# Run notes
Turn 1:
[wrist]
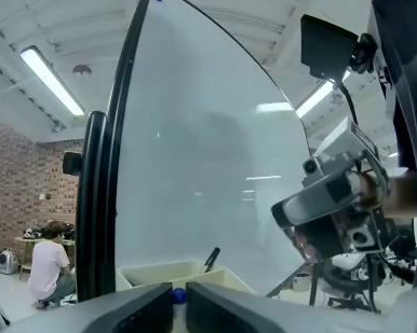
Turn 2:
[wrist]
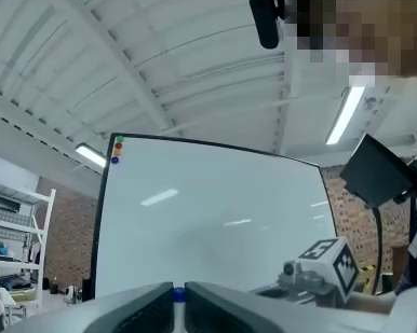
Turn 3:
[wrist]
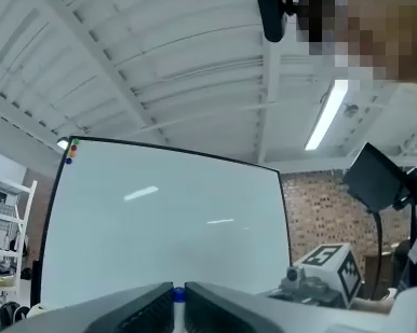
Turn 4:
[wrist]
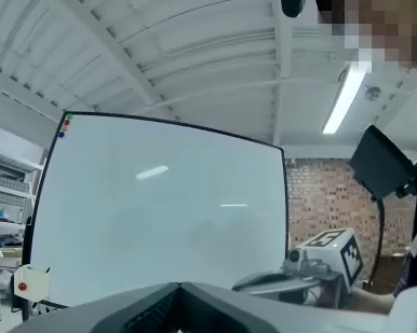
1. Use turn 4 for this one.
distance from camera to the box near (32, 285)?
Somewhere near 25.3cm.
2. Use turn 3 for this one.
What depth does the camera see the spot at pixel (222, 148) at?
Somewhere near 287.2cm.
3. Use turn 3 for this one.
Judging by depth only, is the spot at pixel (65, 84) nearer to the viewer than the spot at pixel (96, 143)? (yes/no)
no
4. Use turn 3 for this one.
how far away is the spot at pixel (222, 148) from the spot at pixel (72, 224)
Around 258.3cm.
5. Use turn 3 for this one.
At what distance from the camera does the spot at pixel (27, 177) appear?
380.0cm or so.
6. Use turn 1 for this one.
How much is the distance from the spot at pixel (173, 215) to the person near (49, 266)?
187.6cm or so.
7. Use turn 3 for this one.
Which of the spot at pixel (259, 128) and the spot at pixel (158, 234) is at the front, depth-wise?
Looks like the spot at pixel (158, 234).
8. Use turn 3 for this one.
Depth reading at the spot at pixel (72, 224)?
Estimated at 45.0cm.
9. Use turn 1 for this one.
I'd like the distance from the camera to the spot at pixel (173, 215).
It's roughly 20.5cm from the lens.
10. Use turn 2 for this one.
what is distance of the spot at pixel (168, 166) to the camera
It's 62.4cm away.
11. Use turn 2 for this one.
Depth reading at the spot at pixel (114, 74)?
I'd estimate 143.2cm.
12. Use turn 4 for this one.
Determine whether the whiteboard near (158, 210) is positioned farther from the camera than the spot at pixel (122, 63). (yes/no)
no
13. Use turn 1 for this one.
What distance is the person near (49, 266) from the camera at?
92.4cm, roughly.
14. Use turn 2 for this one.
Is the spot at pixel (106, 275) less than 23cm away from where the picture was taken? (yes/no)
no
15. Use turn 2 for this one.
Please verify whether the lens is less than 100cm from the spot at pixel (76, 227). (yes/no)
no
